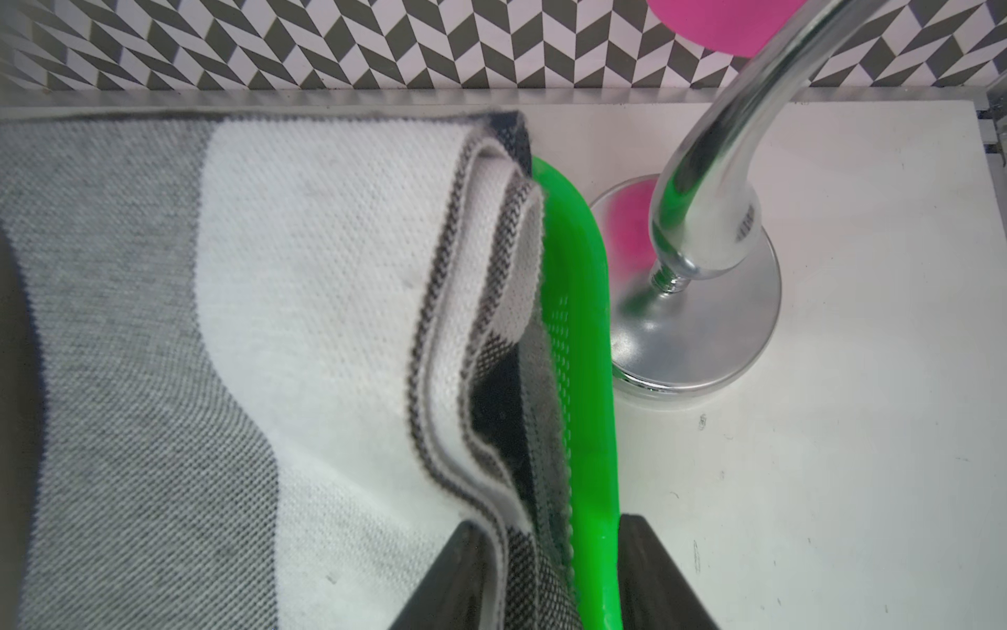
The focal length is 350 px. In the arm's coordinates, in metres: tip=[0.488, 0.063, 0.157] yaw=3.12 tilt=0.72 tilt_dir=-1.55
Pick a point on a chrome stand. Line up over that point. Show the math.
Chrome stand: at (703, 305)
Spot straight below the gripper: (532, 526)
Offset right in the picture ≈ 0.118 m
Offset up in the picture ≈ 0.098 m
Picture right, in the arm's axes = (cos(yaw), sin(yaw)) = (cos(3.12), sin(3.12)) = (-1.000, 0.022)
Picture up, in the arm's axes = (-sin(yaw), cos(yaw)) = (-0.022, -1.000)
Move = offset right × picture right + offset up × picture up = 0.118 × (-1.000, 0.022) + 0.098 × (-0.022, -1.000) = (-0.120, -0.095) m
New position = tip + move = (0.488, 0.063) + (-0.120, -0.095) = (0.368, -0.032) m
Length of the move = √((-0.120)² + (-0.095)²) = 0.153 m
Lined up before moving (within 0.02 m)? 0.153 ≥ 0.02, so no
